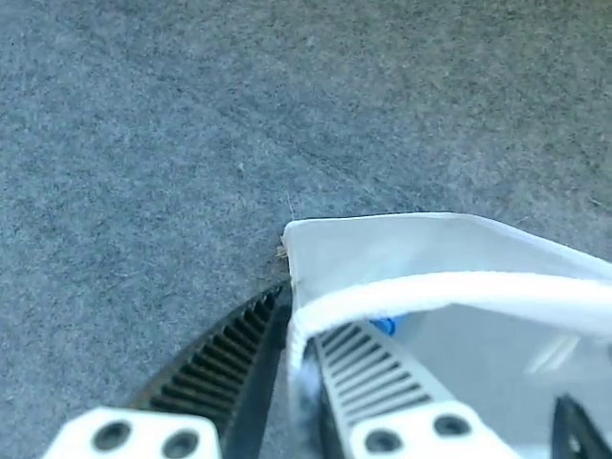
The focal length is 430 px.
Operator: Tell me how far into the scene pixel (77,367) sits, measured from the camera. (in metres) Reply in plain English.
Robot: 0.232 m or so.
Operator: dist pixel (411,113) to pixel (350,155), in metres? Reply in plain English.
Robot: Approximately 0.046 m.
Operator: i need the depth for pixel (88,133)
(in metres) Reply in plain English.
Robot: The depth is 0.252 m.
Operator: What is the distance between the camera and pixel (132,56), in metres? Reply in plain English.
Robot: 0.260 m, roughly.
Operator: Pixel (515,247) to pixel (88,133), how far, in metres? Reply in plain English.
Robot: About 0.256 m.
